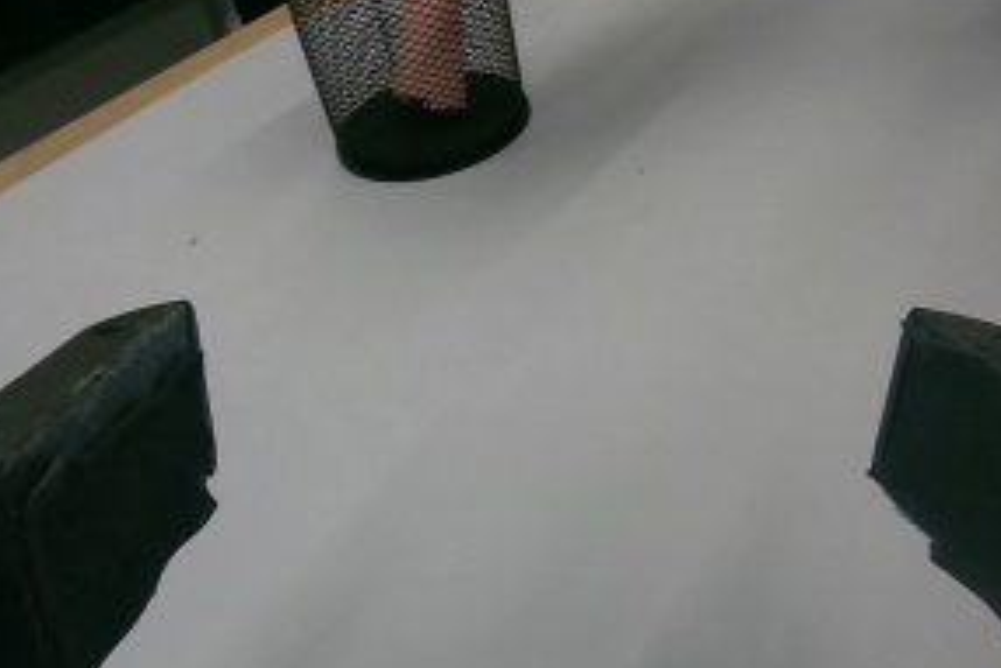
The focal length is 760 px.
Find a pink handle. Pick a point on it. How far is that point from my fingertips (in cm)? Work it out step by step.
Where the fingertips would meet: at (557, 384), depth ≈ 11.2 cm
Pink handle: at (435, 33), depth ≈ 27.2 cm
Ahead = object depth - fingertip depth = 27.2 - 11.2 = 16.0 cm
Right of the fingertips ≈ -2.9 cm
Down from the fingertips ≈ -12.3 cm
Straight-line distance = √(ahead² + right² + down²) = √(16.0² + (-2.9)² + (-12.3)²) = 20.4 cm
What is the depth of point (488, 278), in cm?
24.5
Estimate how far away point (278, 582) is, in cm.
17.6
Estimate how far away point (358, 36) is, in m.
0.271
